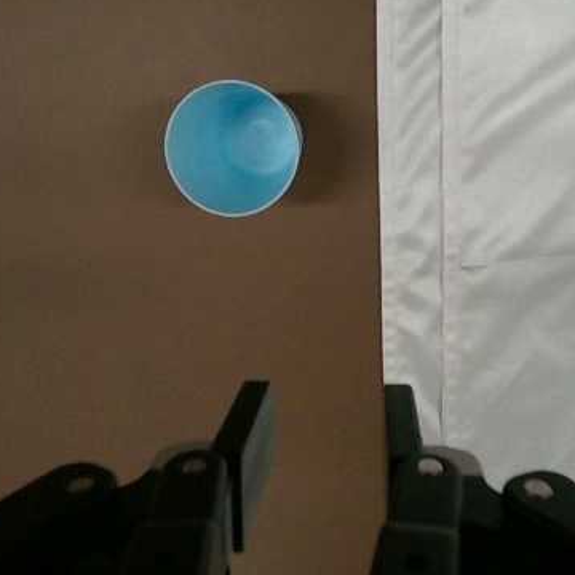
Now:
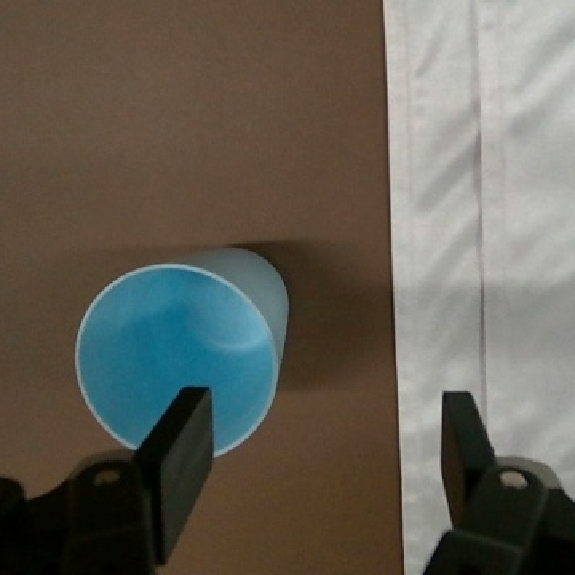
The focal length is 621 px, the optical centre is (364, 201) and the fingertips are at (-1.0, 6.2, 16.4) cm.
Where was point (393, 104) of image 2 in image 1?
out of view
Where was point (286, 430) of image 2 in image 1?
[297, 232]
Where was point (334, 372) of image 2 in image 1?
[333, 190]
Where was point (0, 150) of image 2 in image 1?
[95, 21]
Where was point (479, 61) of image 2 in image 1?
out of view
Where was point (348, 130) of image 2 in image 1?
[348, 10]
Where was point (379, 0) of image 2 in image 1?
out of view
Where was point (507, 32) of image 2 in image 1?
out of view
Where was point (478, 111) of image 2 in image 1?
out of view
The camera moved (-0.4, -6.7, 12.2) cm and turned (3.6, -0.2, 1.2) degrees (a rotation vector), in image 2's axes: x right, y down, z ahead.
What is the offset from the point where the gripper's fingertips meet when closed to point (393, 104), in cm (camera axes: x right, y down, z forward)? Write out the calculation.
Match in image 1: out of view, so can't triangulate
Depth ~ 29.0 cm
Right of the camera = (x - centre x) * depth / focal length = (393 - 364) * 29.0 / 621 = 1.4 cm
Down from the camera = (y - centre y) * depth / focal length = (104 - 201) * 29.0 / 621 = -4.5 cm
From the fingertips = (right, down, depth) - fingertips = (1.4, -4.5, 29.0) - (-1.0, 6.2, 16.4) = (2.4, -10.7, 12.6) cm
If I closed now, would that point be between the fingertips? no
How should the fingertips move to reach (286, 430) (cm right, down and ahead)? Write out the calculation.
Match in image 1: (297, 232)
Lens distortion: small
Without the rotation = (297, 232) rotated by (-3.6, 0.2, -1.2) degrees = (300, 273)
Shift in y = 273 - 430 = -157 px
Pixels from centre = 273 - 201 = 72 px
Depth = (focal length * move down - pixels from centre * move ahead) / shift = (621 * (-6.7) - 72 * 12.2) / (-157) = (-4160.7 - 878.4) / (-157) = -5039.1 / (-157) = 32.1 cm
Right of the camera = (x - centre x) * depth / focal length = (286 - 364) * 32.1 / 621 = -4.0 cm
Down from the camera = (y - centre y) * depth / focal length = (430 - 201) * 32.1 / 621 = 11.8 cm
From the fingertips = (right, down, depth) - fingertips = (-4.0, 11.8, 32.1) - (-1.0, 6.2, 16.4) = (-3.0, 5.6, 15.7) cm
If I closed now, would that point be between the fingertips? no
